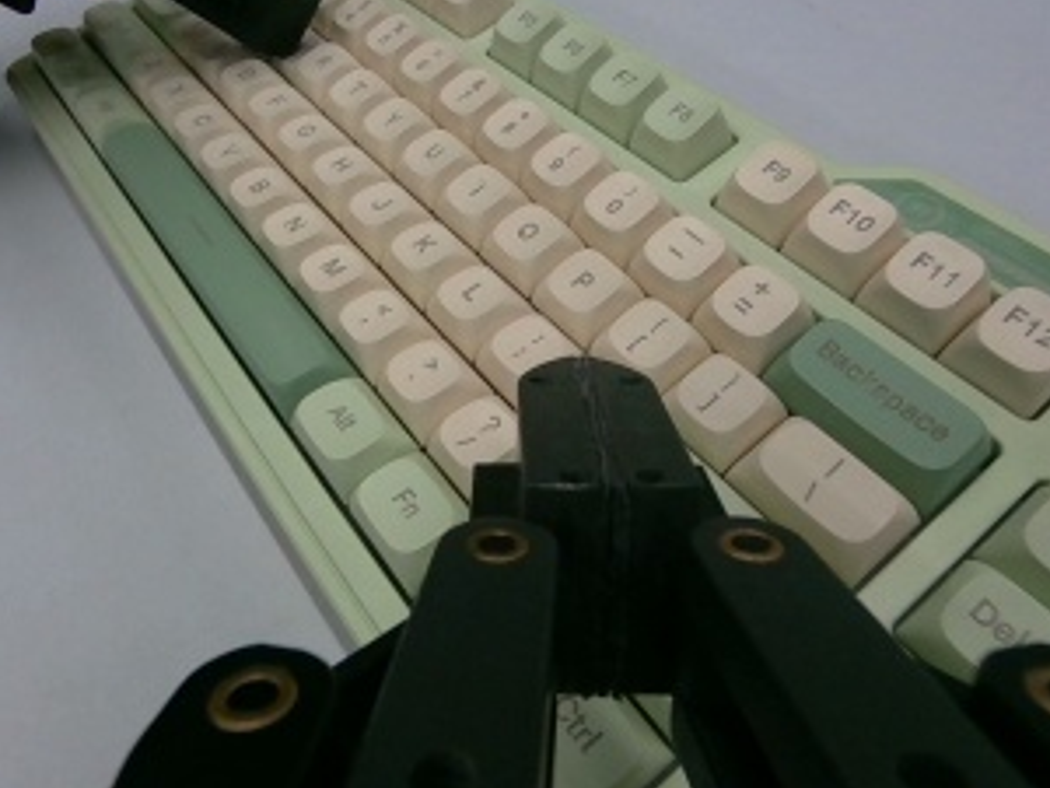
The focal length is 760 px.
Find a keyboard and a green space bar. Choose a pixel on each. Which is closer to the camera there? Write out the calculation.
Keyboard: pixel (439, 204), depth: about 18.1 cm
Green space bar: pixel (288, 355), depth: about 15.9 cm
Compare the depths: 15.9 < 18.1
Closer: green space bar
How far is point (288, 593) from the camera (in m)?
0.158
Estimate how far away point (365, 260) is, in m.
0.173
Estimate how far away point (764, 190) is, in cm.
15.7
